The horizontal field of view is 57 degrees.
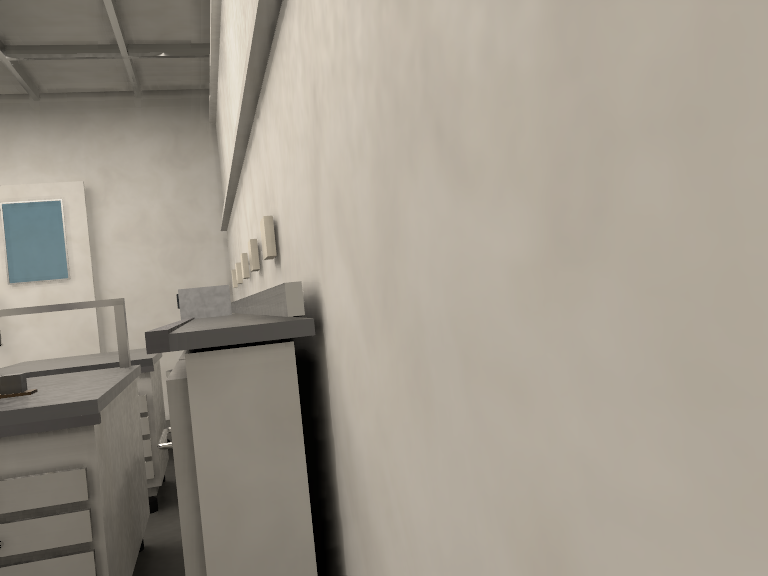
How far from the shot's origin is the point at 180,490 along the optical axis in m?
1.65

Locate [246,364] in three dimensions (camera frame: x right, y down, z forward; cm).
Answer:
(-32.0, 17.8, 163.4)

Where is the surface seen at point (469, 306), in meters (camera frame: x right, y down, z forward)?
(0.088, 0.019, 0.721)

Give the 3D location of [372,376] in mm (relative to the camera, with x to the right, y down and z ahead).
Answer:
(-20, 151, 1195)

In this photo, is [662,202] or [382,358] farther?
[382,358]

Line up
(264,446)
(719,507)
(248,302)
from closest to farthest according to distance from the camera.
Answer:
1. (719,507)
2. (264,446)
3. (248,302)

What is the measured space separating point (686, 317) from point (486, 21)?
342 mm

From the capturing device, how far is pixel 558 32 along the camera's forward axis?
0.50m

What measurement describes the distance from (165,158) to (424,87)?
6573 mm

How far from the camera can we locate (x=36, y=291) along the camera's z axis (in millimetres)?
6470

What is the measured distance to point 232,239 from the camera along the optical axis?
5890 mm

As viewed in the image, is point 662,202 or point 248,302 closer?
point 662,202

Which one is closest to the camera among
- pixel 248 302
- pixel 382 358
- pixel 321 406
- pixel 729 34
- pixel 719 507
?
pixel 729 34

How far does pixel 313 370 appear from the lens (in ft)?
6.21

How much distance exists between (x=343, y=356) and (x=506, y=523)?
2.593 ft

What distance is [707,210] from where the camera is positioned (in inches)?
14.61

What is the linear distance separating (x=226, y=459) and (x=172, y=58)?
5.26 metres

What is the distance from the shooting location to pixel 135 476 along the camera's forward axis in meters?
2.79

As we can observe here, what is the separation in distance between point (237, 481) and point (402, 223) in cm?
94.5

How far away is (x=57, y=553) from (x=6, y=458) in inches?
11.77

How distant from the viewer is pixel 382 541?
49.08 inches

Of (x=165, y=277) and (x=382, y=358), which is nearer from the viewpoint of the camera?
(x=382, y=358)

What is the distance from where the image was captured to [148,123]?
6.87 meters
